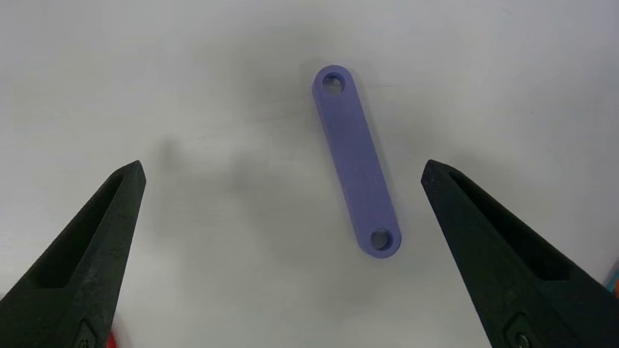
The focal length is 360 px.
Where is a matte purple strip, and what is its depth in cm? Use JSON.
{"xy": [370, 207], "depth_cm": 15.6}
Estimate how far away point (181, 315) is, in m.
0.161
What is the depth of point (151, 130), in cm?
16.5
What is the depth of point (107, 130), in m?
0.165
